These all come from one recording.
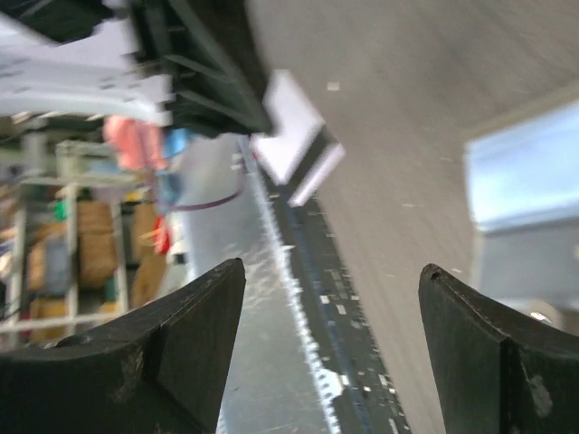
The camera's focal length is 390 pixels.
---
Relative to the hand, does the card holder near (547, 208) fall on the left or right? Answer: Right.
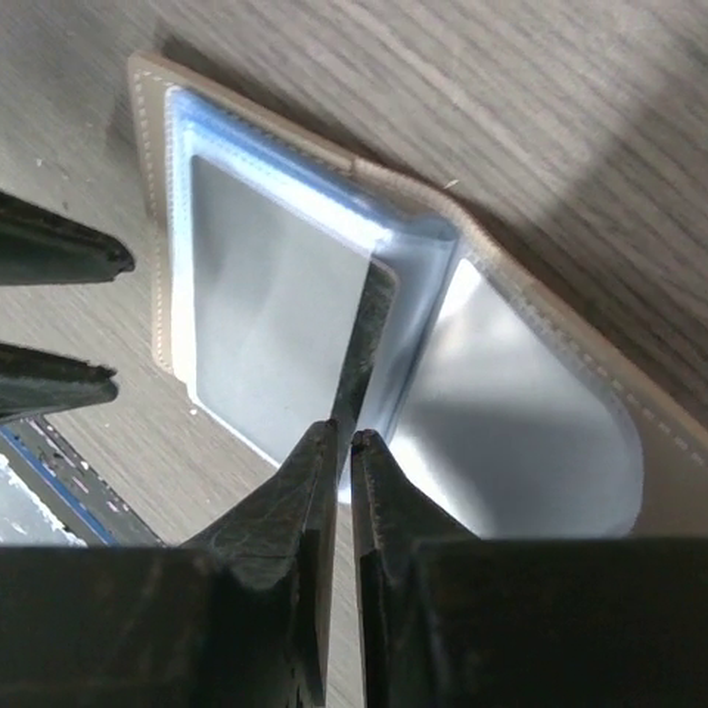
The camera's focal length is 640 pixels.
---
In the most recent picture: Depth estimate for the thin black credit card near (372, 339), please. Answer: 12.8 cm.
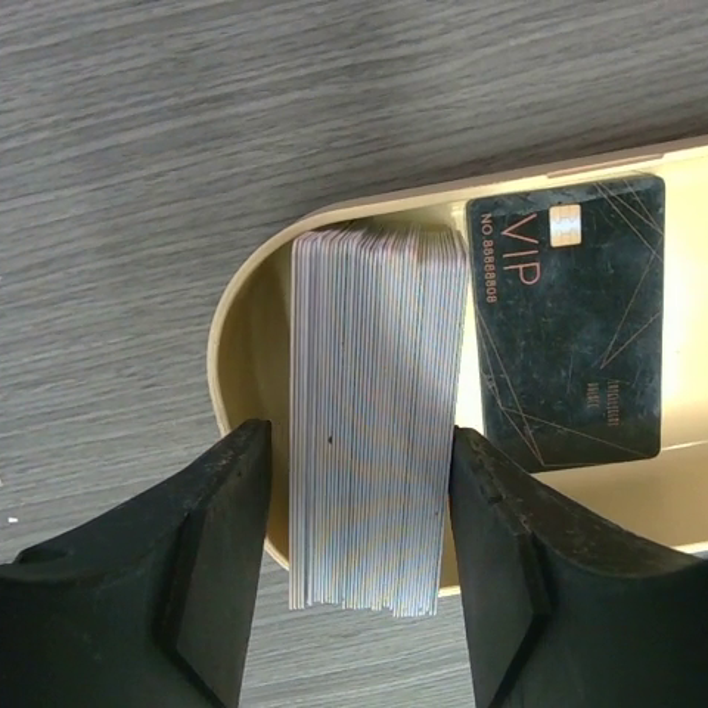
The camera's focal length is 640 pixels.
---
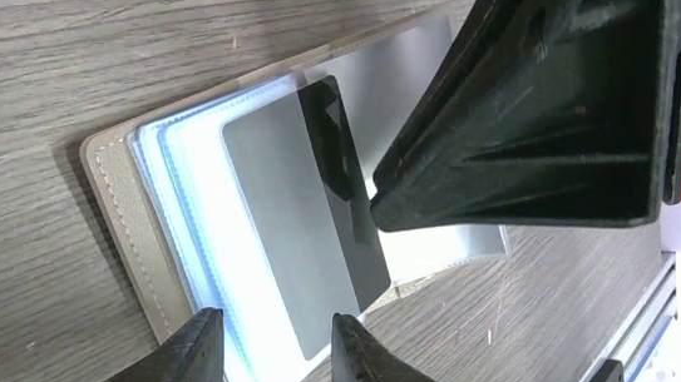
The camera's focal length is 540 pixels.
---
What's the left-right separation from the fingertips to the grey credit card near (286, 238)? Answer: Right by 0.3 cm.
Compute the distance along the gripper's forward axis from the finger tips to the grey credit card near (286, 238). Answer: 3.6 cm.
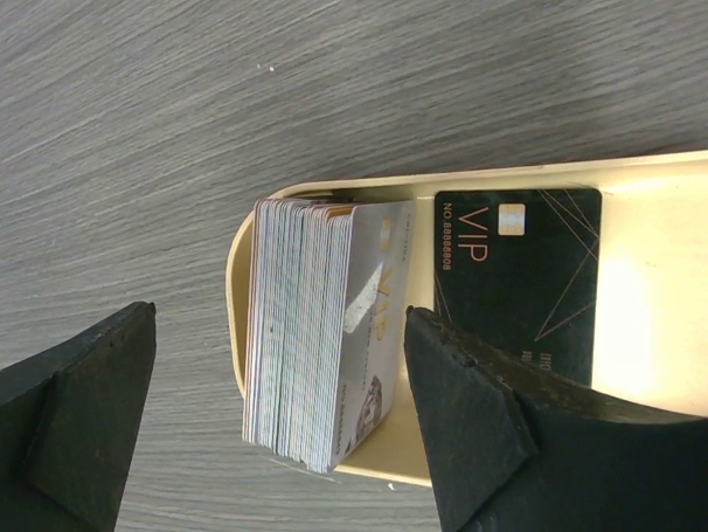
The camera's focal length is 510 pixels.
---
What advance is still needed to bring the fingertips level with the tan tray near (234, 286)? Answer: 3.0 cm.
